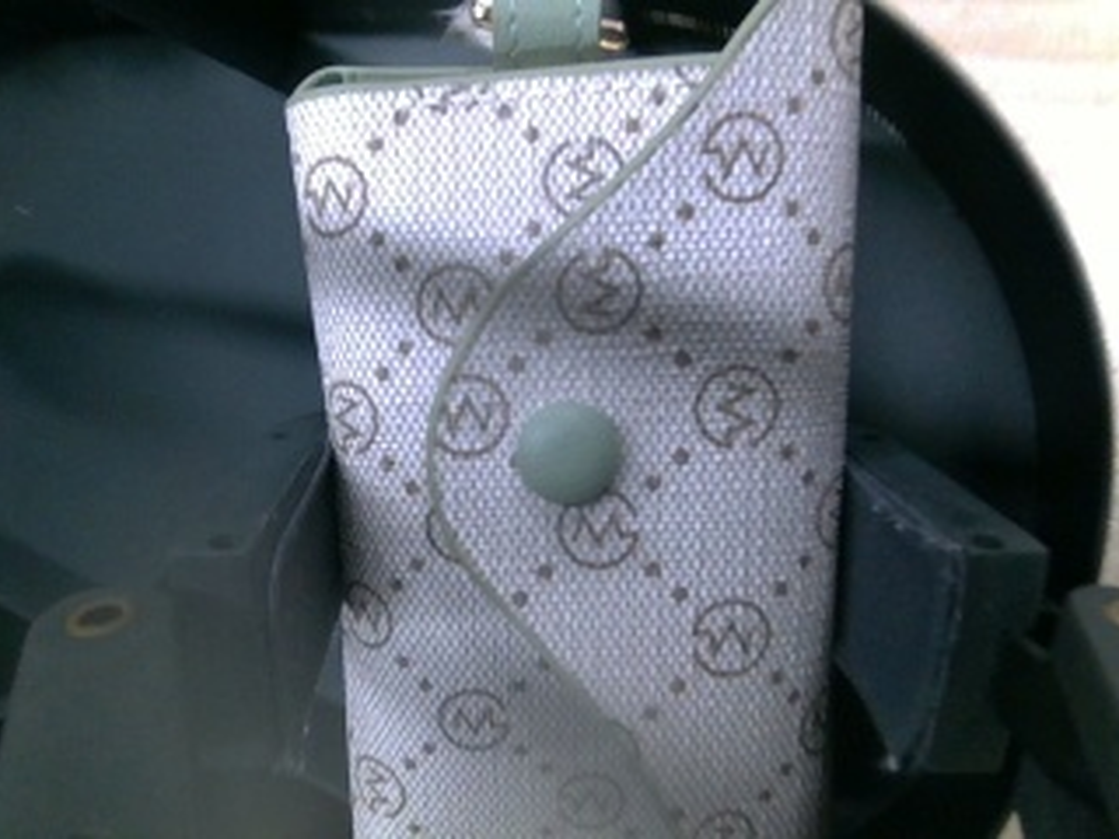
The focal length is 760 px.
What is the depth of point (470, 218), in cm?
7.5
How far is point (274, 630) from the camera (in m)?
0.069
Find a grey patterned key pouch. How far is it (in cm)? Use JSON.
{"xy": [578, 218], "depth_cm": 7.4}
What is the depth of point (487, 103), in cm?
7.3
